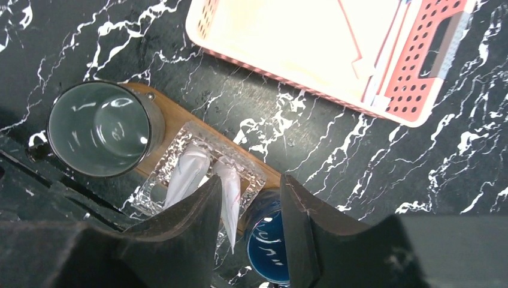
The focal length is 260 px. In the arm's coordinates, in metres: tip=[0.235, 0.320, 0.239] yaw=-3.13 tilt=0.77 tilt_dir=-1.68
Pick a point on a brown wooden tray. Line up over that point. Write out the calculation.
Brown wooden tray: at (174, 120)
Spot straight below the gripper: (231, 150)
Error right in the image ≈ -0.070 m
Error up in the image ≈ 0.033 m
Image right, in the arm's axes = (cos(yaw), sin(yaw)) = (cos(-3.13), sin(-3.13)) = (-1.000, -0.012)
Image up, in the arm's axes = (-sin(yaw), cos(yaw)) = (0.012, -1.000)
Move = error right · image right + error up · image up = -0.070 · (-1.000, -0.012) + 0.033 · (0.012, -1.000) = (0.070, -0.032) m
New position = tip + move = (0.235, 0.320) + (0.070, -0.032) = (0.305, 0.288) m
Distance to move = √(0.070² + (-0.032)²) = 0.077 m
Lined up before the move (within 0.02 m)? 0.077 ≥ 0.02, so no
